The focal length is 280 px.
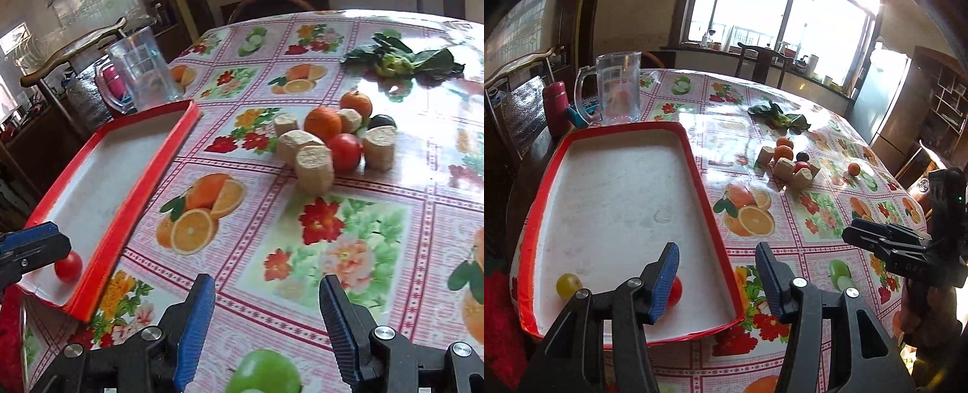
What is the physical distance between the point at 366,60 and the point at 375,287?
0.320m

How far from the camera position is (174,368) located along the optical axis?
2.53 inches

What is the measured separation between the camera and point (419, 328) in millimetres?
117

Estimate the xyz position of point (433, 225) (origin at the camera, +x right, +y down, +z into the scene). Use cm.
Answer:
(13.1, 1.8, 15.5)

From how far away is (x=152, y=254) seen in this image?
22.4 cm

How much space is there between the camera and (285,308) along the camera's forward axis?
0.511 ft

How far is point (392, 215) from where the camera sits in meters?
0.174

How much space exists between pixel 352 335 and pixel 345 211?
0.425ft

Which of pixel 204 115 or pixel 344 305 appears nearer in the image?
pixel 344 305

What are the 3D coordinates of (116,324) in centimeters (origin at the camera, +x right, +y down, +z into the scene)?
(-10.1, 9.8, 18.5)

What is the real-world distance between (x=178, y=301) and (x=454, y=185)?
0.229 m

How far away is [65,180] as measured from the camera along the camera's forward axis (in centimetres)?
36.5

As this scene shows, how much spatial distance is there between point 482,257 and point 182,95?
0.490m

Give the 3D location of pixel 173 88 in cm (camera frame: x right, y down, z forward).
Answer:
(-11.6, -17.9, 42.3)

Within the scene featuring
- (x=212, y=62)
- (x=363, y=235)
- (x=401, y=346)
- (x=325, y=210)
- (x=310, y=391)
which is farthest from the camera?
(x=212, y=62)

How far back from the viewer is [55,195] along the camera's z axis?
34.7 cm

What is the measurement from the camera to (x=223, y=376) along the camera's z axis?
137 mm

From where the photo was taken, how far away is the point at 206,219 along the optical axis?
9.12 inches

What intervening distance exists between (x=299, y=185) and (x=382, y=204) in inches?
2.75

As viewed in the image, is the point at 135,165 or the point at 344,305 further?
the point at 135,165

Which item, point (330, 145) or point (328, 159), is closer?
point (328, 159)

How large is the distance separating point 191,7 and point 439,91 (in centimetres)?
183.6

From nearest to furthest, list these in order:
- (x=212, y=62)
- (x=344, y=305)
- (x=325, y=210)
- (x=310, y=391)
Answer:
(x=344, y=305), (x=310, y=391), (x=325, y=210), (x=212, y=62)
